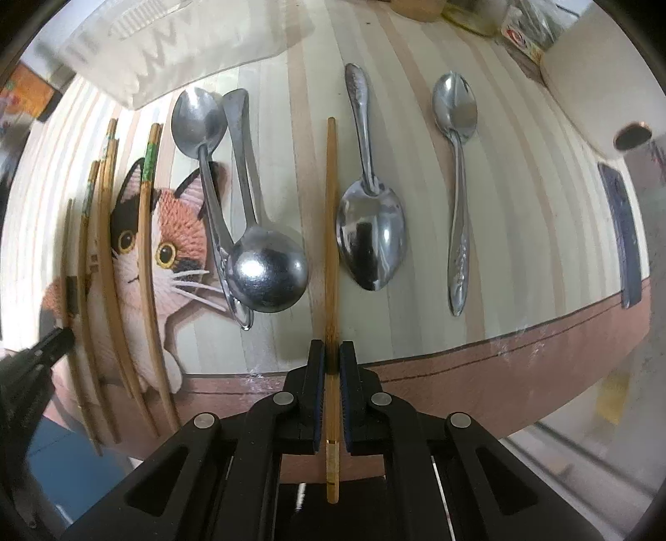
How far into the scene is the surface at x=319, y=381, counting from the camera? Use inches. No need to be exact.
Approximately 4 in.
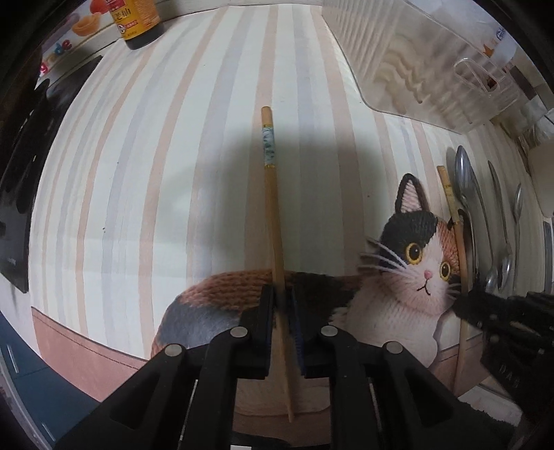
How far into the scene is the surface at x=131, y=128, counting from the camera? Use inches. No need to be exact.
Approximately 6 in.
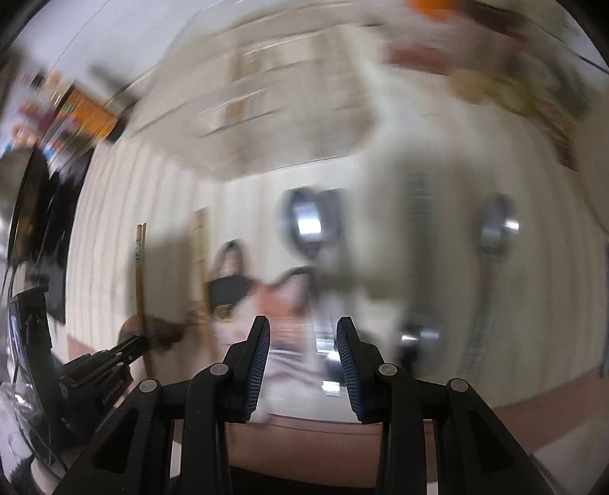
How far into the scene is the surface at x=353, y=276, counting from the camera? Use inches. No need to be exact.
Approximately 7 in.
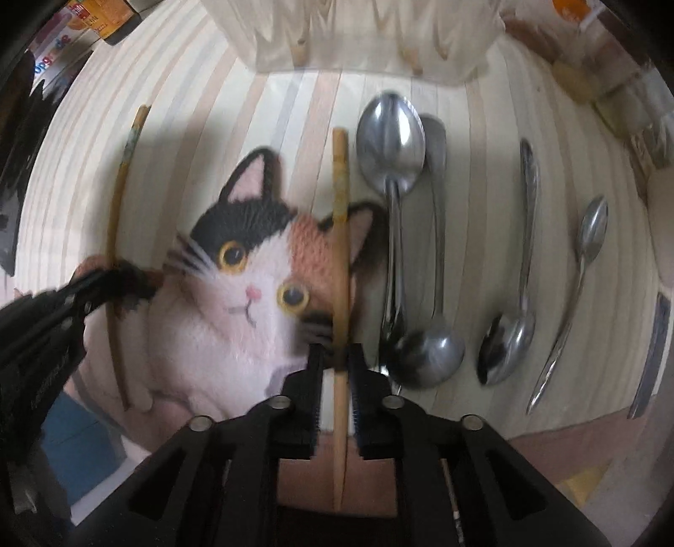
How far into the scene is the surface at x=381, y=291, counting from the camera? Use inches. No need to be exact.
Approximately 5 in.
